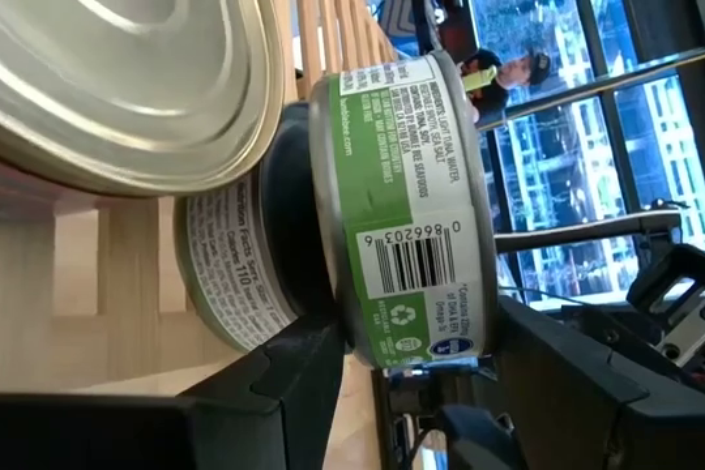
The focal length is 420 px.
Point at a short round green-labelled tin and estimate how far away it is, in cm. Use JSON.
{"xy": [394, 214], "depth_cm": 8.7}
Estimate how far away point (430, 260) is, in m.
0.09
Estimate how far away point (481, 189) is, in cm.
8.7
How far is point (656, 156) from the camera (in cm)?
243.7
